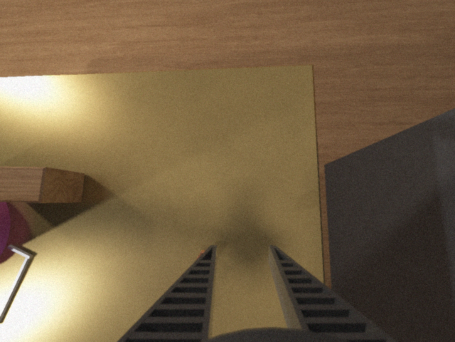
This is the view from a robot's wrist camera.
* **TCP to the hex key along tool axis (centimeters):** 4.1
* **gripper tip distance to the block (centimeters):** 15.1
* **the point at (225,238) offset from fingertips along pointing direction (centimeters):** 4.3
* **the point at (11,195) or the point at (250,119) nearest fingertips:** point at (250,119)
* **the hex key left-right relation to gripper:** left
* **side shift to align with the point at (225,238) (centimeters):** 1.1 left
